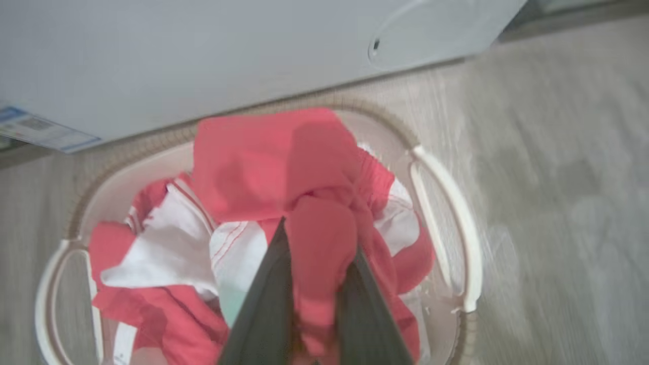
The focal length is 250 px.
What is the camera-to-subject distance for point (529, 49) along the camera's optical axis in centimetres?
36.5

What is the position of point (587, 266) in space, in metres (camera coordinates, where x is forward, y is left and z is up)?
(0.299, -0.333, -0.117)

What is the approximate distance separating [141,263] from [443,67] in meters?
0.428

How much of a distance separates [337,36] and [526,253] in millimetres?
343

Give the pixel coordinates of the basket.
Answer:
[459, 228]

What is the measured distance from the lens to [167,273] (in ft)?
0.613

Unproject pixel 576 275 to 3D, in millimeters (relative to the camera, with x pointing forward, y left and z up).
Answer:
(298, -317, -128)

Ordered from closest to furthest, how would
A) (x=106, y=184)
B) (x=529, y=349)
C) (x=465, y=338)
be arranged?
(x=465, y=338) → (x=106, y=184) → (x=529, y=349)

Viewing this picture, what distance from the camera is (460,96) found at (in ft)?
1.176

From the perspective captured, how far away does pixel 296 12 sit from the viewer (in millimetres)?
203

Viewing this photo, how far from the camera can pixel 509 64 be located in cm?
36.2

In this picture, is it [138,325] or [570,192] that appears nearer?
[138,325]

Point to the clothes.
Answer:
(263, 157)

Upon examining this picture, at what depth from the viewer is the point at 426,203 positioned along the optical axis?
18.1 centimetres

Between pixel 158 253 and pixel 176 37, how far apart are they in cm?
17.3

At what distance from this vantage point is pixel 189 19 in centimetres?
18.6

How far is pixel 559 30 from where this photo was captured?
36.7cm

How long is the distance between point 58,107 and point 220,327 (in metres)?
0.276

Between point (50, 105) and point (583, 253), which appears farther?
point (583, 253)
